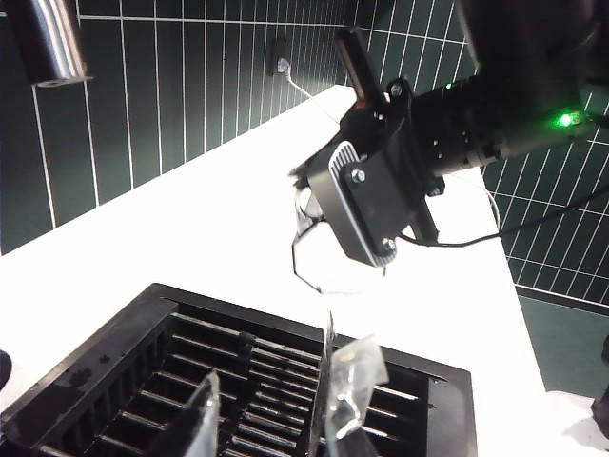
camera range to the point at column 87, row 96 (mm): 533
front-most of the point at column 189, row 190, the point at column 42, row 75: point at column 42, row 75
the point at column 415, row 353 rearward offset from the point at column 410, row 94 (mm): 220
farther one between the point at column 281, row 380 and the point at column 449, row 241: point at column 449, row 241
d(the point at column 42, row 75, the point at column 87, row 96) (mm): 416
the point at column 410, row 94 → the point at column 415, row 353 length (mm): 324
